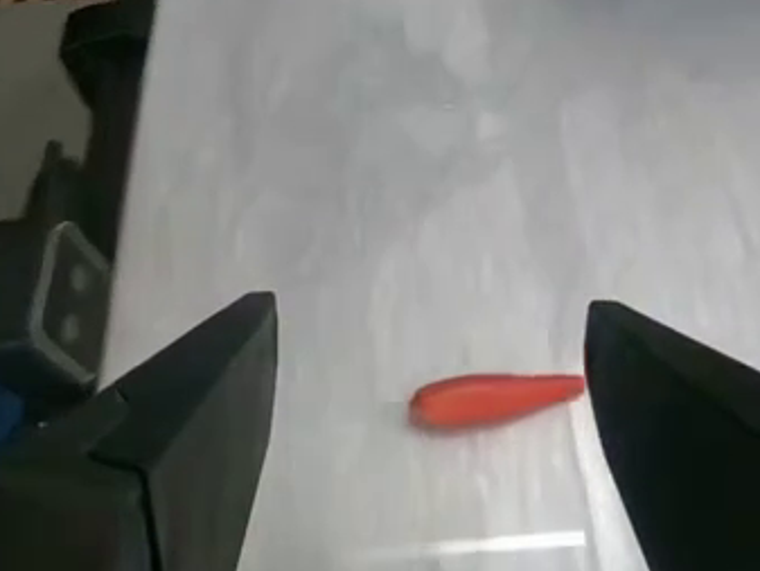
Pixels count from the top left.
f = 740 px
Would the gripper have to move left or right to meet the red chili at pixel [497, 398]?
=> Right, as far as I can tell.
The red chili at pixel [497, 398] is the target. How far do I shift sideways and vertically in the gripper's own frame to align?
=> Shift 0.030m to the right and 0.088m down.
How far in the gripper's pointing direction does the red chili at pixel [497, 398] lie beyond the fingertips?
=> The red chili at pixel [497, 398]: 0.103m.
